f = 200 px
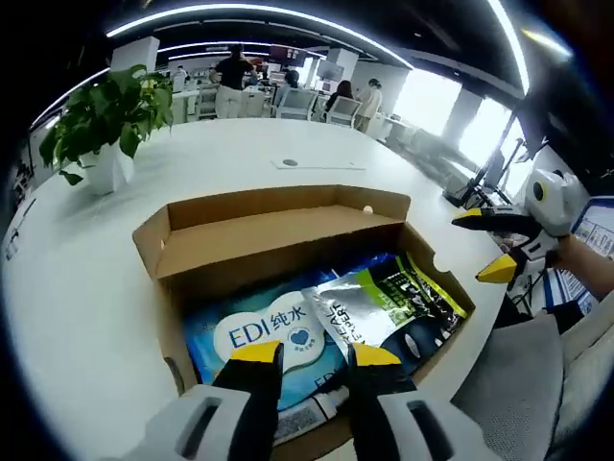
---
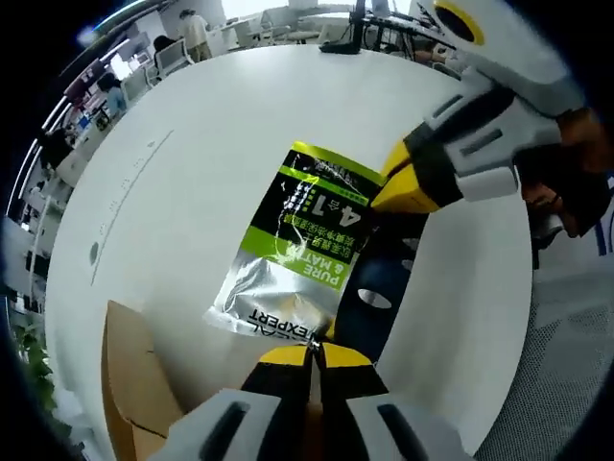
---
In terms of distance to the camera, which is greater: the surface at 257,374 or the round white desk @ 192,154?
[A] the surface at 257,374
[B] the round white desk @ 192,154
B
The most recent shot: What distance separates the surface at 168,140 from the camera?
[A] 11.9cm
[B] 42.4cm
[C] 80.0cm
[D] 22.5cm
D
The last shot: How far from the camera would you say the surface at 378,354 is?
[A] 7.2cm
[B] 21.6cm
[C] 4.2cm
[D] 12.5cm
D
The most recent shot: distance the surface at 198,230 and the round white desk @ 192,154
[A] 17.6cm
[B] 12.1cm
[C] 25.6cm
B
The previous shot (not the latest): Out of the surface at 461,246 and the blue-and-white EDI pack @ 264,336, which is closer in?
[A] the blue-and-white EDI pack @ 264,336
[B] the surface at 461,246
A
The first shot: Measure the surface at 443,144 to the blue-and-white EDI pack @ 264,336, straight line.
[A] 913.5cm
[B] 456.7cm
B
